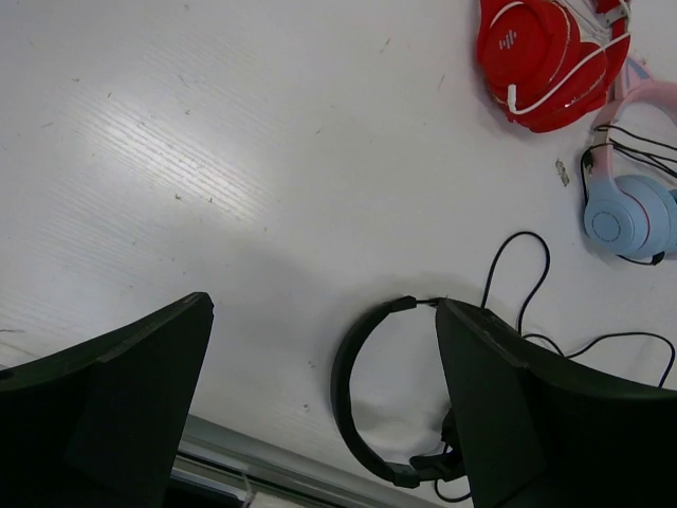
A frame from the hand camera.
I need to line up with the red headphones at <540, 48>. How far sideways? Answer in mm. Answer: Right: 171 mm
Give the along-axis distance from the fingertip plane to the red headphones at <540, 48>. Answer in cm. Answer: Roughly 27.1 cm
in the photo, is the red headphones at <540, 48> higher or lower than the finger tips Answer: Higher
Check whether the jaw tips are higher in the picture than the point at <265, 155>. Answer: No
